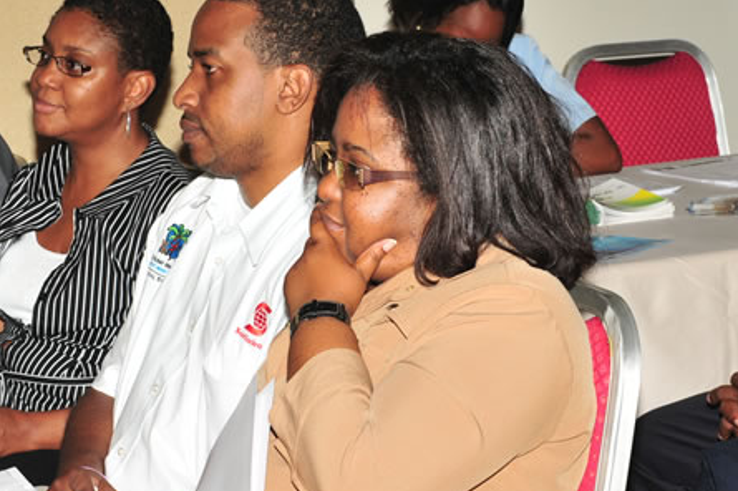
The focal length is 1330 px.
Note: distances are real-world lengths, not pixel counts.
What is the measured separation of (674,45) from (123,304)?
2.49m

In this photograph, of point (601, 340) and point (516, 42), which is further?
point (516, 42)

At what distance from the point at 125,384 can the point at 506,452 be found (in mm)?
929

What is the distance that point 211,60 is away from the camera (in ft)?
6.83

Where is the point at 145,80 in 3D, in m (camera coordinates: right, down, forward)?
(-0.44, -0.32, 2.56)

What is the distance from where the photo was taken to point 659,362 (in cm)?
267

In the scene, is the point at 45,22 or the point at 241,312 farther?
the point at 45,22

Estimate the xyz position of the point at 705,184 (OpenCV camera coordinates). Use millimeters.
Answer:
(854, -154, 3404)

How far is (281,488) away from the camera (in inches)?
61.0

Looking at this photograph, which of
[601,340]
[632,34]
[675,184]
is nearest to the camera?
[601,340]

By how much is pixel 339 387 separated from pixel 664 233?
1616 mm

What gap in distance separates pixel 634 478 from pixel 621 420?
1064 mm

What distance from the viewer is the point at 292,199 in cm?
203

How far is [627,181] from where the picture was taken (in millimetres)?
3459

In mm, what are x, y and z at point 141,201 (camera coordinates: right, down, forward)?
(-414, -80, 2407)

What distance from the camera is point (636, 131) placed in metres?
4.19

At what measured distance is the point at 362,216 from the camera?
1601 mm

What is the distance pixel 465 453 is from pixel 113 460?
84 cm

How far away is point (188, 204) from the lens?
2.22 meters

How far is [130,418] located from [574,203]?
83cm

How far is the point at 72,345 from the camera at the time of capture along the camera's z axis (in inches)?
93.5

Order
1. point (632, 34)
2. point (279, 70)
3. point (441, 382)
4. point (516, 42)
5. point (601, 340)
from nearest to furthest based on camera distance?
point (441, 382) → point (601, 340) → point (279, 70) → point (516, 42) → point (632, 34)

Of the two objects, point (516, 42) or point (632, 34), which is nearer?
point (516, 42)
